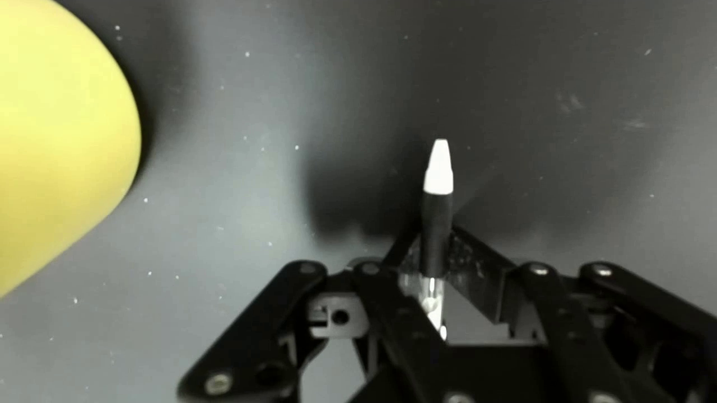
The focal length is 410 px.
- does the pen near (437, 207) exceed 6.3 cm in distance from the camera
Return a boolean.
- True
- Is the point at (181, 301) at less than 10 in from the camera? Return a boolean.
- True
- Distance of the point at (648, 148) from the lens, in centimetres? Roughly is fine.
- 16 cm.
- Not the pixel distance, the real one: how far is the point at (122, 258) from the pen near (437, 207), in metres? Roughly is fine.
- 0.13 m.
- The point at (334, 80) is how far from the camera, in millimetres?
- 146 mm.
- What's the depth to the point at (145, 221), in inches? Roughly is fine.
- 6 in.
